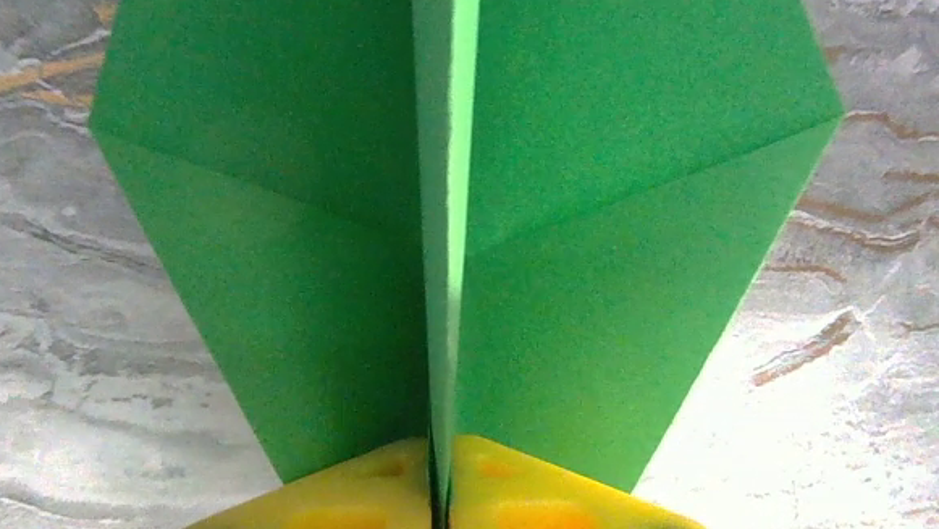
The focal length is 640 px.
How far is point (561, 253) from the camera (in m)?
0.089
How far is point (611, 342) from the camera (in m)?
0.091
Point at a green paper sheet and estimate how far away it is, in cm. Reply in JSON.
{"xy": [535, 243], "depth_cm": 8.9}
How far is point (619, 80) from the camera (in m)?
0.086
